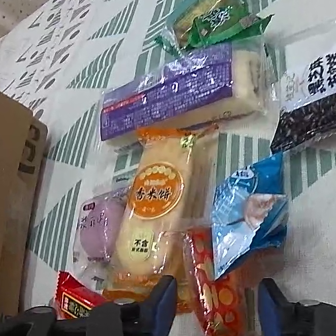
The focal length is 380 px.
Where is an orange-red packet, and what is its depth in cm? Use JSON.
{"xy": [220, 302], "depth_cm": 14.8}
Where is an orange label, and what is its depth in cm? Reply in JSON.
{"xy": [154, 215], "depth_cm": 18.0}
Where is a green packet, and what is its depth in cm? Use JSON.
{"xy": [212, 17], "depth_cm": 22.6}
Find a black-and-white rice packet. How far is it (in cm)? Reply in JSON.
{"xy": [335, 88], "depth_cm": 15.3}
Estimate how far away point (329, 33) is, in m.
0.181
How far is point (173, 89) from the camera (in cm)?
21.4
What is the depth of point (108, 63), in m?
0.327
